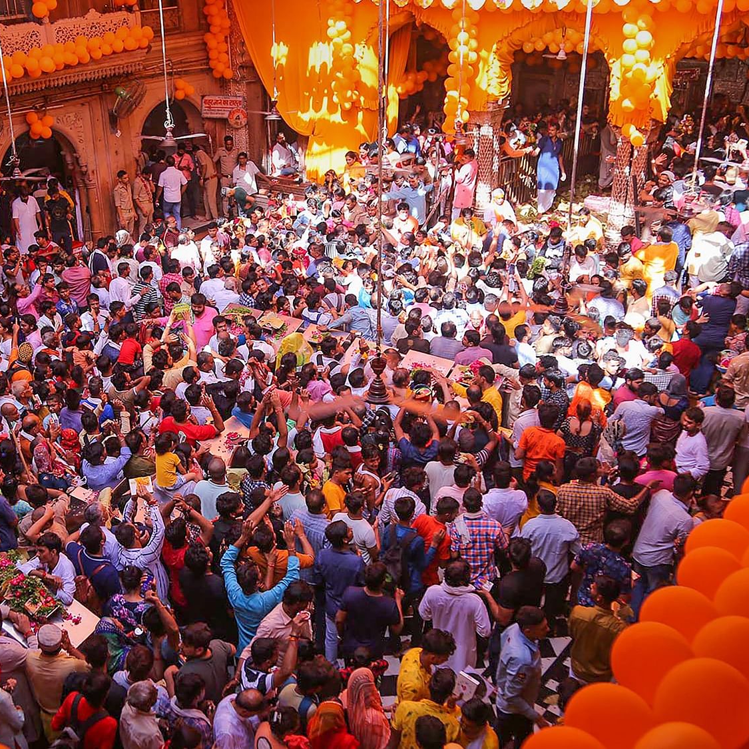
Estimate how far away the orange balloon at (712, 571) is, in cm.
314.1
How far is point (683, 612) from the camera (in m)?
2.96
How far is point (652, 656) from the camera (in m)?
2.82
